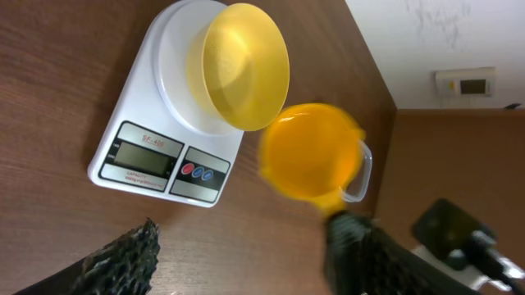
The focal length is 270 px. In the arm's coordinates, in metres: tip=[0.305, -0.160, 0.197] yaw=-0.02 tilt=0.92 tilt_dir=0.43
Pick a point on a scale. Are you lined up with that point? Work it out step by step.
Scale: pixel (168, 148)
Going straight down, the gripper lands at: (78, 168)
Error right in the image: about 0.075 m
Error up in the image: about 0.013 m
Image right, in the arm's axes = (cos(yaw), sin(yaw)) = (cos(-0.02), sin(-0.02)) = (1.000, -0.020)
Image up, in the arm's axes = (-sin(yaw), cos(yaw)) = (0.020, 1.000)
Move = error right * image right + error up * image up = 0.075 * (1.000, -0.020) + 0.013 * (0.020, 1.000) = (0.075, 0.011) m
Target = tip + move = (0.305, -0.160) + (0.075, 0.011) = (0.380, -0.149) m
Distance to move = sqrt(0.075^2 + 0.011^2) = 0.076 m
Lined up (within 0.02 m)? 0.076 >= 0.02, so no
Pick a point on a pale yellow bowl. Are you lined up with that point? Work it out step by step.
Pale yellow bowl: pixel (238, 65)
Going straight down, the gripper lands at: (78, 168)
Error right in the image: about 0.150 m
Error up in the image: about 0.105 m
Image right, in the arm's axes = (cos(yaw), sin(yaw)) = (cos(-0.02), sin(-0.02)) = (1.000, -0.020)
Image up, in the arm's axes = (-sin(yaw), cos(yaw)) = (0.020, 1.000)
Move = error right * image right + error up * image up = 0.150 * (1.000, -0.020) + 0.105 * (0.020, 1.000) = (0.152, 0.102) m
Target = tip + move = (0.305, -0.160) + (0.152, 0.102) = (0.457, -0.058) m
Distance to move = sqrt(0.152^2 + 0.102^2) = 0.183 m
Lined up (within 0.02 m)? 0.183 >= 0.02, so no
